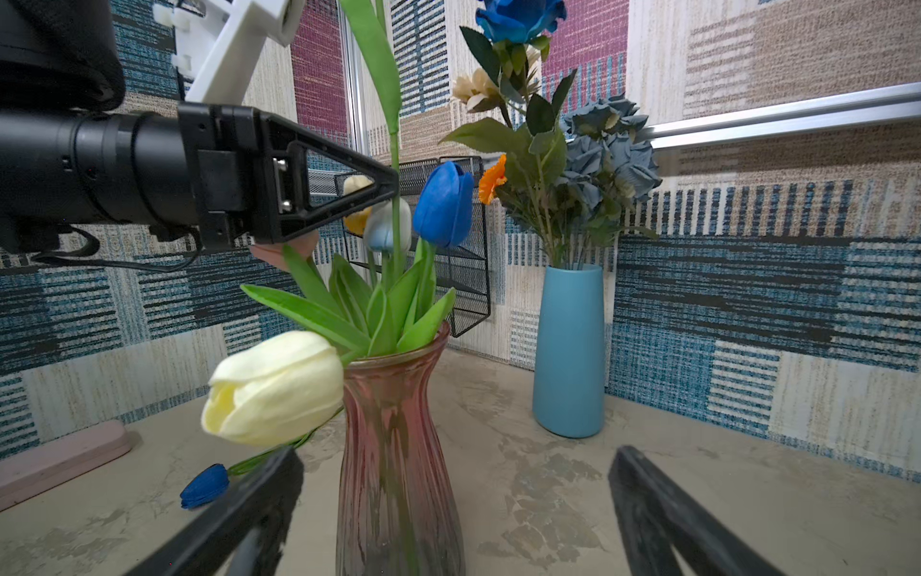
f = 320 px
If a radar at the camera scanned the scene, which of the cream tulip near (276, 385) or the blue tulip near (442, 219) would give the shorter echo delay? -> the cream tulip
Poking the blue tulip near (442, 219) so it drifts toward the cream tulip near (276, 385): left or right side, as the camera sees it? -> right
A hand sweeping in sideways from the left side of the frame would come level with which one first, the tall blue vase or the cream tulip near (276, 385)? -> the cream tulip
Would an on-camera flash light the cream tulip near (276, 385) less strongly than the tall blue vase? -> no
